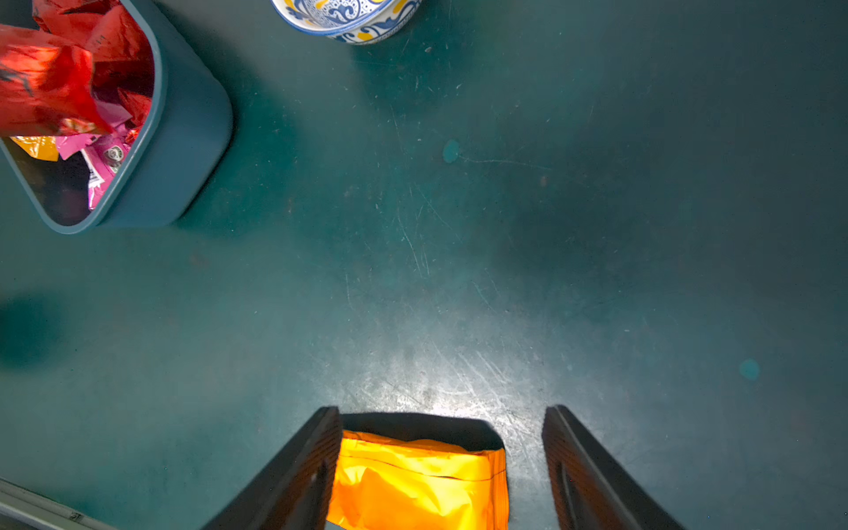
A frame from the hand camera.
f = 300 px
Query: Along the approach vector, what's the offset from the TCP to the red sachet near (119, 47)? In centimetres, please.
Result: 20.2 cm
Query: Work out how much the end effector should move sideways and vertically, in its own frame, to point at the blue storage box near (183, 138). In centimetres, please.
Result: left by 19.4 cm; up by 6.5 cm
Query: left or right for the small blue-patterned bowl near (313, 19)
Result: left
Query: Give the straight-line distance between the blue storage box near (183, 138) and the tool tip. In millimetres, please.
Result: 273 mm
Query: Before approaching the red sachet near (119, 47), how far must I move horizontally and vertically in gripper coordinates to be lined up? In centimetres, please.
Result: left by 23.6 cm; up by 12.3 cm
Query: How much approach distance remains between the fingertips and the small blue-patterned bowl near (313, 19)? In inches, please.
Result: 7.3 in
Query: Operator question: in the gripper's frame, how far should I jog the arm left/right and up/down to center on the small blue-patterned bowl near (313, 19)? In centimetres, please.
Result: left by 8.2 cm; up by 13.5 cm
